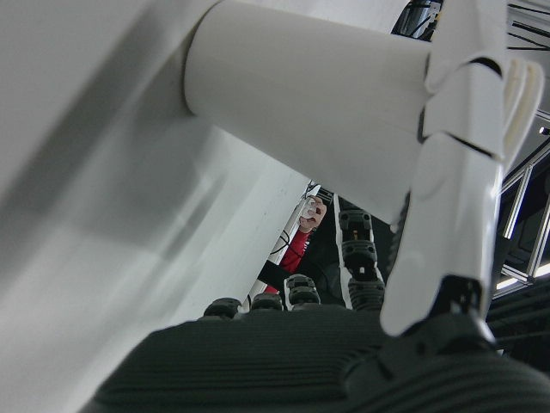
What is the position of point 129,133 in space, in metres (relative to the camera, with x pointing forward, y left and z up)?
(0.152, 0.056, 0.029)

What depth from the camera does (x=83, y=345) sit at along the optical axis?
7.61 inches

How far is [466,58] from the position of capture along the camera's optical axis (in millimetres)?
87

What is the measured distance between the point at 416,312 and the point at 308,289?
15.1 cm

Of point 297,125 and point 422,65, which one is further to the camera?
point 297,125

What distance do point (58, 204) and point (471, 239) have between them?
0.417 feet

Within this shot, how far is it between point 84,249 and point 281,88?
0.330 feet

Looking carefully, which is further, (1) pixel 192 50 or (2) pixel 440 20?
(1) pixel 192 50

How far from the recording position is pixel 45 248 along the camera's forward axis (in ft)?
0.458

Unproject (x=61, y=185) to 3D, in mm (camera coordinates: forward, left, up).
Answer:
(133, 72, 8)

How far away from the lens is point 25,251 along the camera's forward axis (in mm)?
132

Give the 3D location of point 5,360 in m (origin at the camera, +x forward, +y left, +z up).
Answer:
(0.147, 0.100, -0.056)

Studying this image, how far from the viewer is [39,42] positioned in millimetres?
103

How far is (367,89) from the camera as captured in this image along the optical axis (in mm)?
118

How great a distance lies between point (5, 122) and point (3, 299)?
63 millimetres

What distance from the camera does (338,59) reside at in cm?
12.5

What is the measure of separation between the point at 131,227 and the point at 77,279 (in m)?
0.032

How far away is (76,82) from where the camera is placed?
119 millimetres

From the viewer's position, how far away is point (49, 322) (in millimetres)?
161

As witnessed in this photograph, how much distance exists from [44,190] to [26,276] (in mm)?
33

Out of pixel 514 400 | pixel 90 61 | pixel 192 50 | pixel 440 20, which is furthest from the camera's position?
pixel 192 50

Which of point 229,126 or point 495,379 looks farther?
point 229,126

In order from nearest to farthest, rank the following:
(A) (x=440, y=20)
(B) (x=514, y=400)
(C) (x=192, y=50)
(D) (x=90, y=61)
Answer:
(B) (x=514, y=400) < (A) (x=440, y=20) < (D) (x=90, y=61) < (C) (x=192, y=50)
